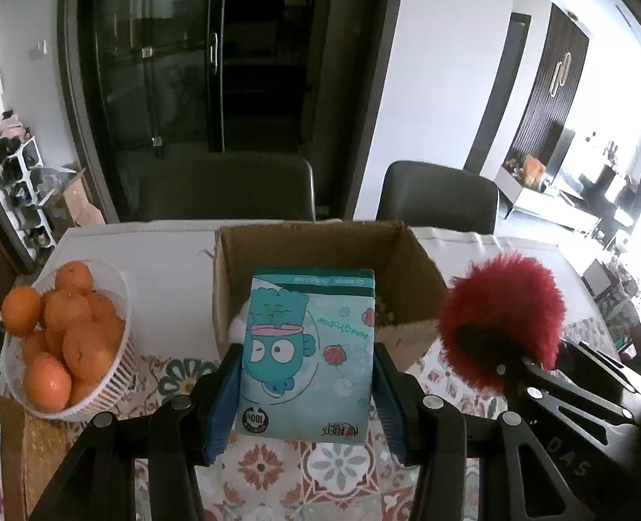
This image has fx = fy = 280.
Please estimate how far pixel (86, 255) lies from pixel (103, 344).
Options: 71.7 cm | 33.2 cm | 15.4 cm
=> 33.2 cm
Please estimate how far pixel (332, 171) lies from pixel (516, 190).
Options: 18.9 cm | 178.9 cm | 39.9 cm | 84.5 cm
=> 178.9 cm
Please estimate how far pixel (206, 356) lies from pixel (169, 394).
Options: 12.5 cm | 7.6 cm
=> 7.6 cm
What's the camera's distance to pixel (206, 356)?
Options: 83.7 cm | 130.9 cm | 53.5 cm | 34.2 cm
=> 34.2 cm
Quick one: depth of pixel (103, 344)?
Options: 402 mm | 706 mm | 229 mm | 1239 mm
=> 229 mm
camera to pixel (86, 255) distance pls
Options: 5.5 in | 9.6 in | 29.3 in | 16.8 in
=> 16.8 in
